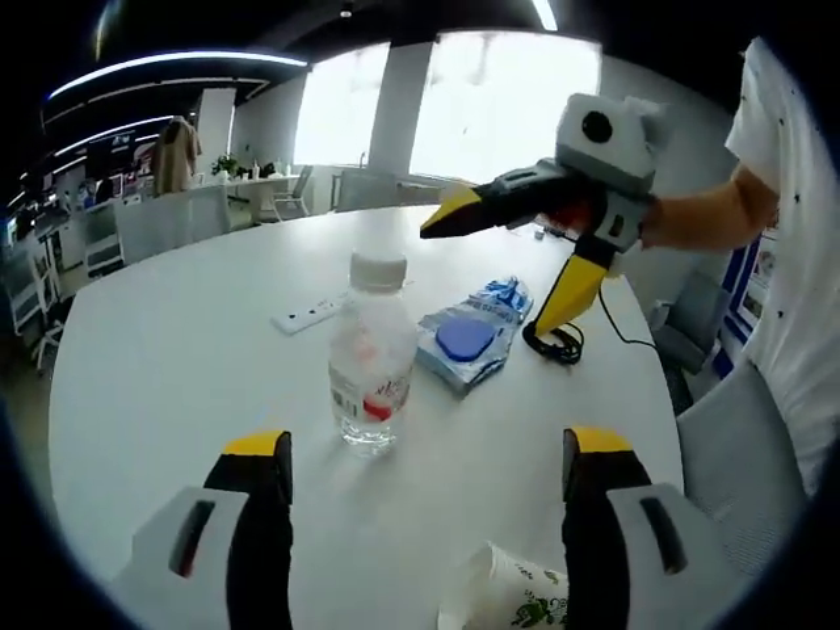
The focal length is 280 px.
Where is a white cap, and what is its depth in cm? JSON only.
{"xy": [372, 274], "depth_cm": 14.5}
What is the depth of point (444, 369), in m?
0.316
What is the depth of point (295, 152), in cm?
350.1
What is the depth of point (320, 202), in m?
3.421
